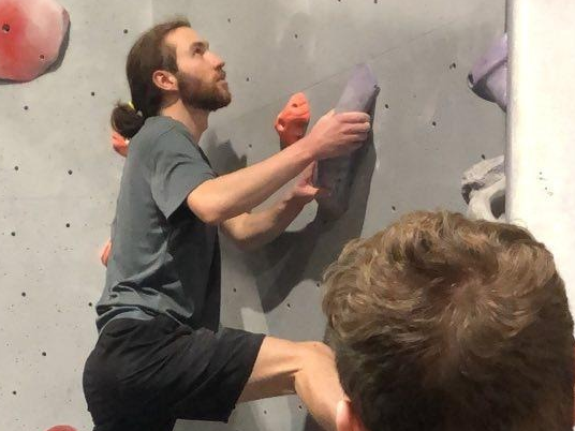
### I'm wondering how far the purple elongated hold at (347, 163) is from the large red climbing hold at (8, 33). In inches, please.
about 44 inches

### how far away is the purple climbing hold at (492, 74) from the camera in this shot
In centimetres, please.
about 364 centimetres

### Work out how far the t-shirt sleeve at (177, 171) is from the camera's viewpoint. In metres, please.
about 3.95 metres

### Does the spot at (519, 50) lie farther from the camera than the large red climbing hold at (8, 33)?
no

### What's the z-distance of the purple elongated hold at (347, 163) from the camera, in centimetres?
about 393 centimetres

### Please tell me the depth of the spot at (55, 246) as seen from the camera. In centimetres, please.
about 433 centimetres

